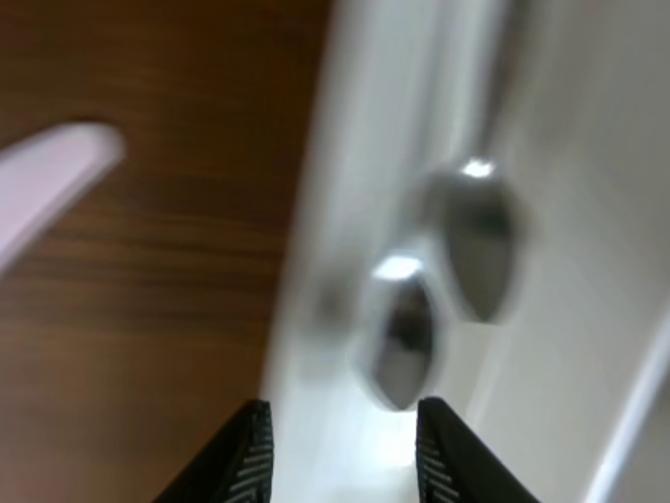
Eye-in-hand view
The gap from the gripper tips to the spoon located at (477, 204) is around 9cm.
